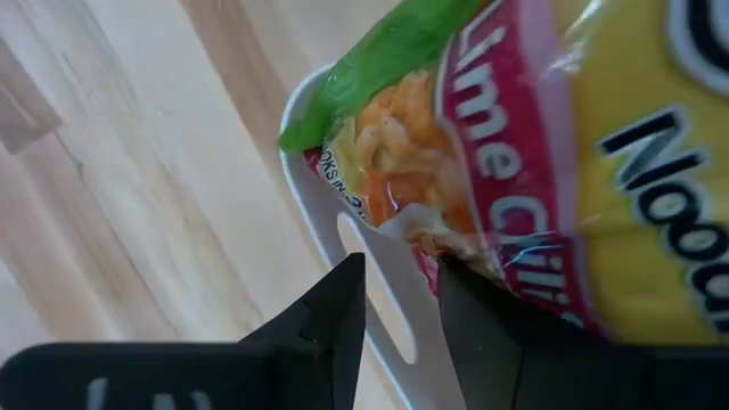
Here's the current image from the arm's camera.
Identify whether the green-yellow packet at x=547, y=161 is left or right of the gripper in the image.
right

To line the tool tip up with the green-yellow packet at x=547, y=161, do you move up or down in the image?
up

